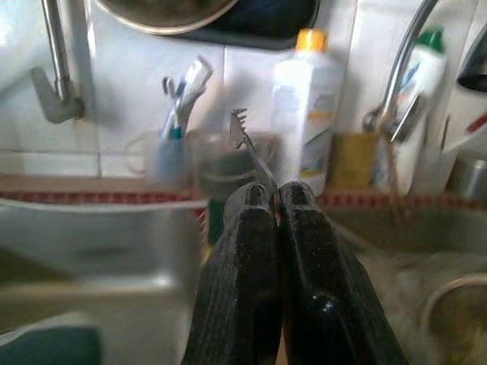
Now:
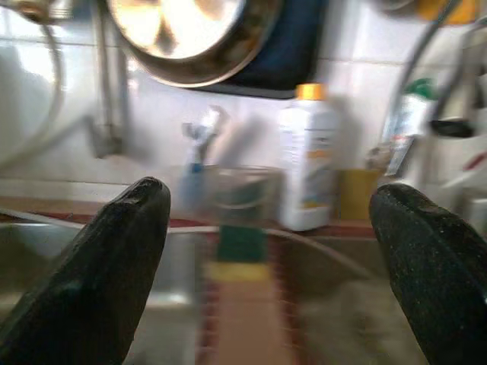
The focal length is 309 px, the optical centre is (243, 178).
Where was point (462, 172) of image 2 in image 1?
[464, 135]
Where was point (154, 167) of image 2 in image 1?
[124, 133]
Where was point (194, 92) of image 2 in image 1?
[169, 39]
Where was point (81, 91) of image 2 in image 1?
[23, 36]
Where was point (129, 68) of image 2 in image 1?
[85, 6]
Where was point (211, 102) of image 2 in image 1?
[191, 52]
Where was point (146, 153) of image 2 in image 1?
[113, 115]
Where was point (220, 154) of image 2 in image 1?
[203, 117]
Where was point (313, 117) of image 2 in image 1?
[314, 72]
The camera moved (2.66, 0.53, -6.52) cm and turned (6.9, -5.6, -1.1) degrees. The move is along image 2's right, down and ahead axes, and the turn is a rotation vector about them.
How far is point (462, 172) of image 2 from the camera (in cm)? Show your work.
Same point in image 1: (464, 135)
Lens distortion: small
With the camera's turn undone = (464, 135) rotated by (-6.9, 5.6, 1.1) degrees = (511, 175)
Disparity in x = 511 - 462 = 49 px
Pixels from centre = 511 - 243 = 268 px
Depth = (focal length · move right - pixels from centre · move ahead) / disparity = (309 · 2.66 - 268 · (-6.52)) / 49 = (821.94 - (-1747.36)) / 49 = 2569.3 / 49 = 52.4 cm
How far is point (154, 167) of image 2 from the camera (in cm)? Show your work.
Same point in image 1: (124, 133)
Lens distortion: small
With the camera's turn undone = (124, 133) rotated by (-6.9, 5.6, 1.1) degrees = (159, 169)
Disparity in x = 159 - 154 = 5 px, too small to triangulate
Depth by eye ≈ 54.6 cm
